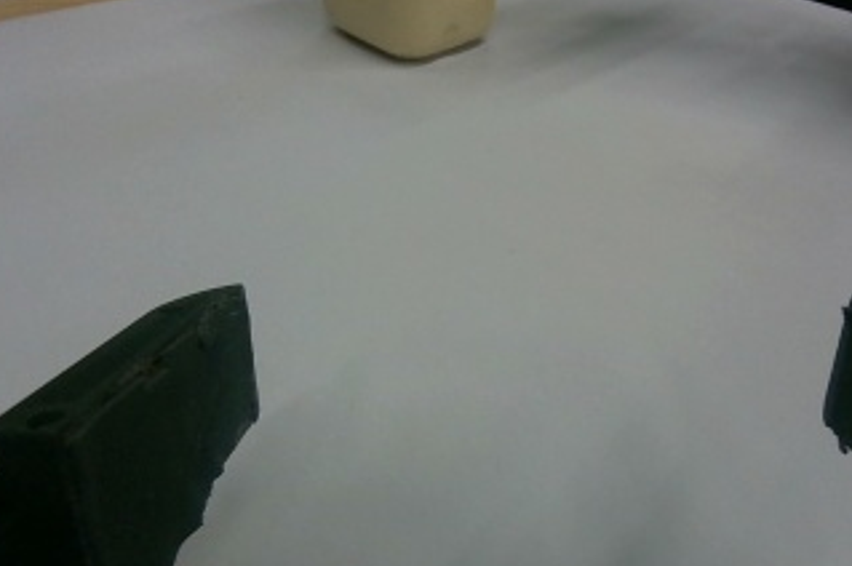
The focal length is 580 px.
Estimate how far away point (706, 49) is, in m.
0.40
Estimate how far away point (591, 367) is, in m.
0.19
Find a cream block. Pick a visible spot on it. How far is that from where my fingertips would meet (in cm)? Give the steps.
Where the fingertips would meet: pixel (535, 327), depth ≈ 11.4 cm
Cream block: pixel (417, 12), depth ≈ 30.9 cm
Forward = object depth − fingertip depth = 30.9 − 11.4 = 19.5 cm
Right of the fingertips ≈ -4.6 cm
Down from the fingertips ≈ -15.6 cm
Total distance = √(forward² + right² + down²) = √(19.5² + (-4.6)² + (-15.6)²) = 25.4 cm
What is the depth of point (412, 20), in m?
0.31
